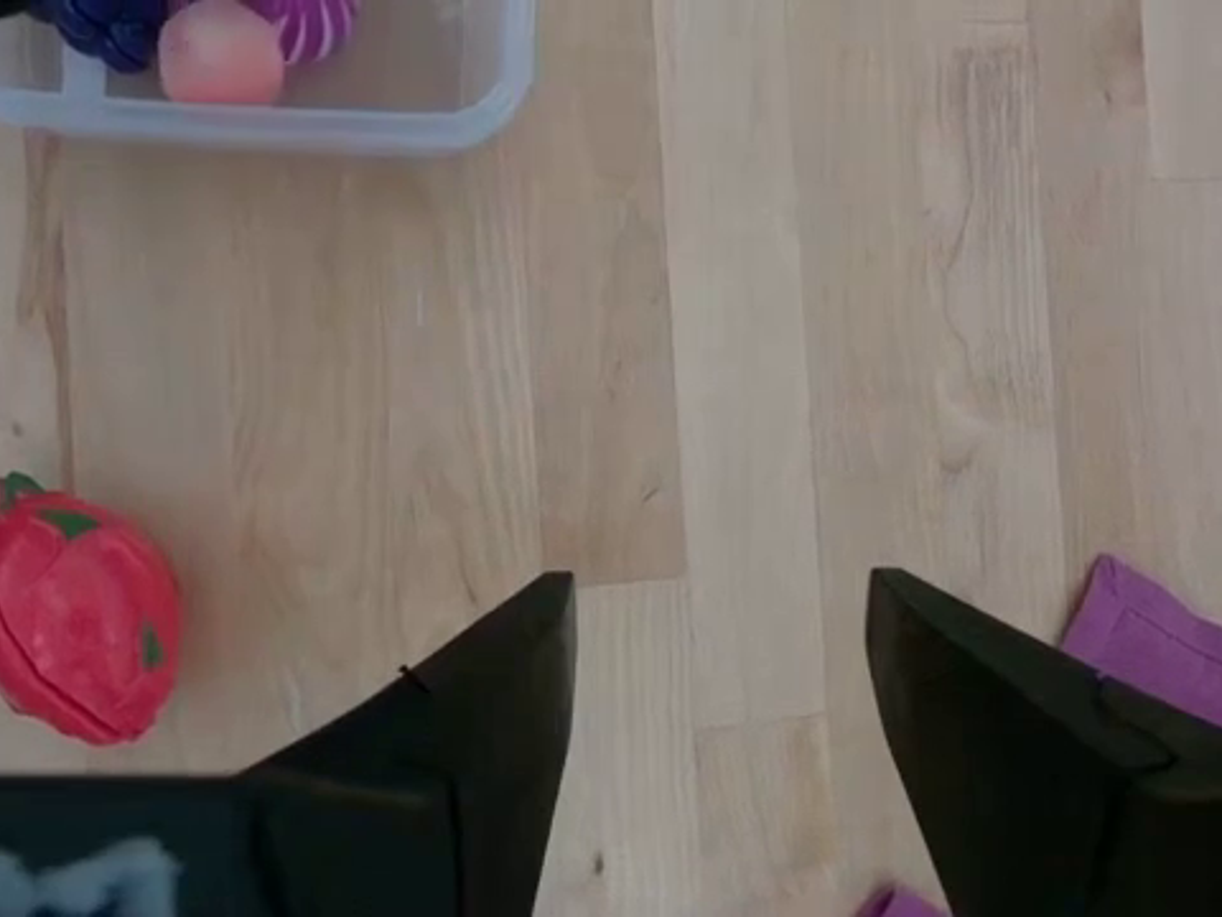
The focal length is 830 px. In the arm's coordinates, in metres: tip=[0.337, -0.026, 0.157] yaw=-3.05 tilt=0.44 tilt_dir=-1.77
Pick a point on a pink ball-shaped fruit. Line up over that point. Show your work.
Pink ball-shaped fruit: pixel (220, 54)
Going straight down, the gripper lands at: (604, 548)
Offset right in the image ≈ -0.107 m
Offset up in the image ≈ 0.132 m
Image right, in the arm's axes = (cos(yaw), sin(yaw)) = (cos(-3.05), sin(-3.05)) = (-0.996, -0.091)
Image up, in the arm's axes = (-sin(yaw), cos(yaw)) = (0.091, -0.996)
Move = offset right × image right + offset up × image up = -0.107 × (-0.996, -0.091) + 0.132 × (0.091, -0.996) = (0.119, -0.122) m
New position = tip + move = (0.337, -0.026) + (0.119, -0.122) = (0.456, -0.148) m
Distance to move = √(0.119² + (-0.122)²) = 0.170 m
Lined up before moving (within 0.02 m)? 0.170 ≥ 0.02, so no
